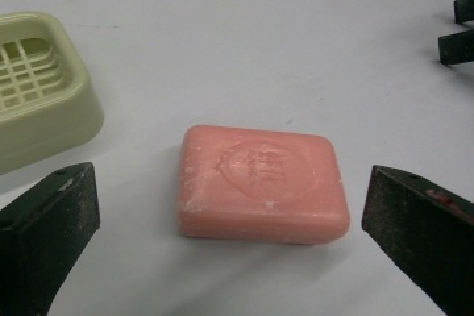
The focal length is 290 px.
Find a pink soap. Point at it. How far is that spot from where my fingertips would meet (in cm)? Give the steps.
Where the fingertips would meet: at (227, 174), depth ≈ 11.2 cm
Pink soap: at (262, 194), depth ≈ 12.1 cm
Forward = object depth - fingertip depth = 12.1 - 11.2 = 0.9 cm
Right of the fingertips ≈ 1.6 cm
Down from the fingertips ≈ 0.9 cm
Total distance = √(forward² + right² + down²) = √(0.9² + 1.6² + 0.9²) = 2.0 cm
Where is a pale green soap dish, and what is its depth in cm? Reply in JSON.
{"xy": [12, 109], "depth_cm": 13.1}
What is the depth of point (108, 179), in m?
0.151
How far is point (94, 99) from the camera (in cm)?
15.6
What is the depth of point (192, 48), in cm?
22.1
